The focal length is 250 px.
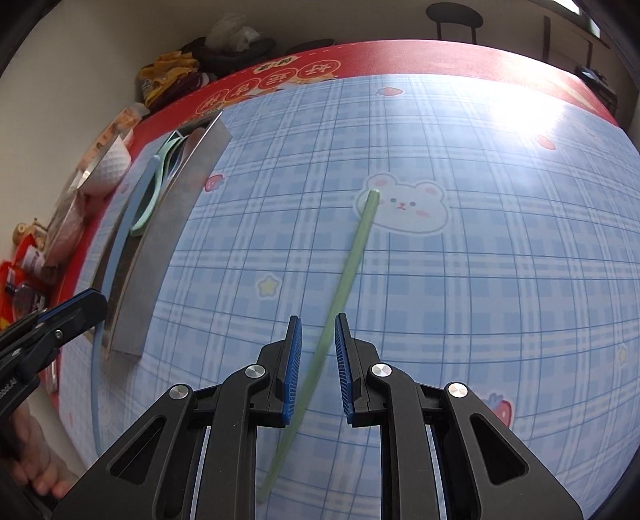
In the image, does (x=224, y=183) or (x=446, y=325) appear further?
(x=224, y=183)

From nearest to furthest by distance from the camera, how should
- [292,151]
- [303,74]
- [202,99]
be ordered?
1. [292,151]
2. [303,74]
3. [202,99]

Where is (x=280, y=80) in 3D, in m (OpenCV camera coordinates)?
(-0.058, -0.302, 0.317)

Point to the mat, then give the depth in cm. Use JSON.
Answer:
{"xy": [480, 320], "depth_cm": 11.4}

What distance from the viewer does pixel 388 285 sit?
0.140 metres

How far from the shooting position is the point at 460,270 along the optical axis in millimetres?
129

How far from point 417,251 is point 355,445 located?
0.391 feet

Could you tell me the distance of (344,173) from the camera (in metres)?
0.185

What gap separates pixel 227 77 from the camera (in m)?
0.428

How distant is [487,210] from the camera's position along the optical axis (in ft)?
0.450

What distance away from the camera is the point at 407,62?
25.1 cm

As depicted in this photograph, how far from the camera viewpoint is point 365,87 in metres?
0.238

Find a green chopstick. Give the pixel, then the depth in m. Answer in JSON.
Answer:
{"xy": [359, 243], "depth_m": 0.153}

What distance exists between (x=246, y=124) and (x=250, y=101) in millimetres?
78

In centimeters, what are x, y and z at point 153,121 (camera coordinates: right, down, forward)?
(-44.9, -39.7, 48.5)

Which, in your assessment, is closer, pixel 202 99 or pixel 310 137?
pixel 310 137

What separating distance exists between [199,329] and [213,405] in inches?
4.47

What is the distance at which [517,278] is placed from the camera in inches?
4.51

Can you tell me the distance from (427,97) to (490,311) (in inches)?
9.06
